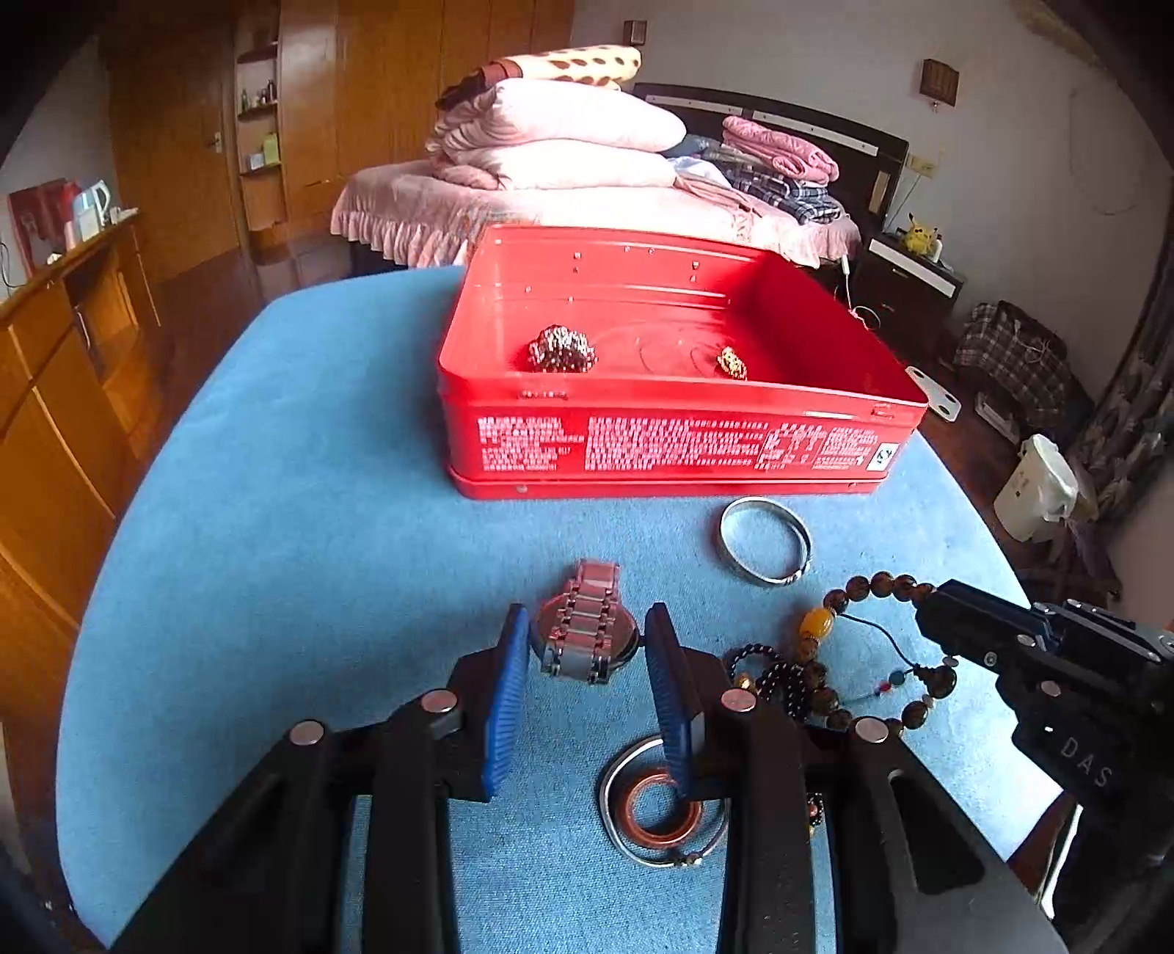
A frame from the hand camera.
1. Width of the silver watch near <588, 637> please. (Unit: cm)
2.7 centimeters
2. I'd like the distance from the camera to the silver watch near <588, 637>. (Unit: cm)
11.6 centimeters
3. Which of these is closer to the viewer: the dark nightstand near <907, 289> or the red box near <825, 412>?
the red box
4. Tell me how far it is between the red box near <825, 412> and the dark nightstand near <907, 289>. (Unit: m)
2.079 meters
